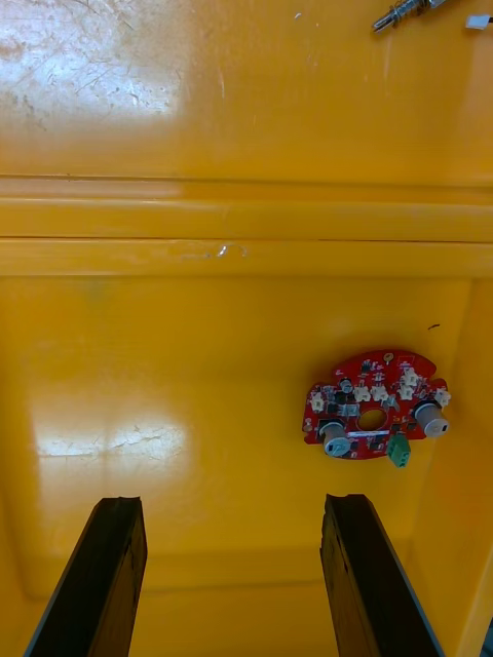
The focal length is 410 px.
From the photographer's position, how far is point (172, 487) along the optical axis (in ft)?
0.922

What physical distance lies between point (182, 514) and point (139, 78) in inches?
10.87

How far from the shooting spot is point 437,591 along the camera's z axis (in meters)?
0.291

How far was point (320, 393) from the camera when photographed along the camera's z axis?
0.810 feet

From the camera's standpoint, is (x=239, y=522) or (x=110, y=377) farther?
(x=239, y=522)

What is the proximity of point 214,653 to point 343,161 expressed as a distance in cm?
34.8

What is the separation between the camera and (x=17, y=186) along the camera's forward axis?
198 millimetres

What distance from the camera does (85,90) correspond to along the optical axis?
0.193 m

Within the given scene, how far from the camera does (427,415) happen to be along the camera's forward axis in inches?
9.88

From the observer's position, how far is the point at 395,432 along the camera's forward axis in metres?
0.270

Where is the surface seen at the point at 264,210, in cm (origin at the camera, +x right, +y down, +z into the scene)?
(1.1, -4.2, 15.7)

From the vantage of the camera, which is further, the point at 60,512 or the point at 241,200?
the point at 60,512

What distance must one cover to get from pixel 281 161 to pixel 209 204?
2.95 inches

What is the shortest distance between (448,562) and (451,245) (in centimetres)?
23.5

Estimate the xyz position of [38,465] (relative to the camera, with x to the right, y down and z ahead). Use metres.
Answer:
(-0.132, 0.098, 0.267)

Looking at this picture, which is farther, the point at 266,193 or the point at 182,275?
the point at 266,193

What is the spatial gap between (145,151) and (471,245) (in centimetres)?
15.9

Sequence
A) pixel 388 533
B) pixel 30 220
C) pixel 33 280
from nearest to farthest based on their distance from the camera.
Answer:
pixel 30 220 < pixel 33 280 < pixel 388 533

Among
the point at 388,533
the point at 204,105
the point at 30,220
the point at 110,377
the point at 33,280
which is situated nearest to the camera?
the point at 30,220

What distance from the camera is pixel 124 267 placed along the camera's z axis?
162 millimetres

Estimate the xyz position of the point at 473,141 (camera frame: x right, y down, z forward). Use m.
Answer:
(0.127, -0.095, 0.214)

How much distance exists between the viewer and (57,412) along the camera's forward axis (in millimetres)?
253

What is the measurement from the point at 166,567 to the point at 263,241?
275 mm
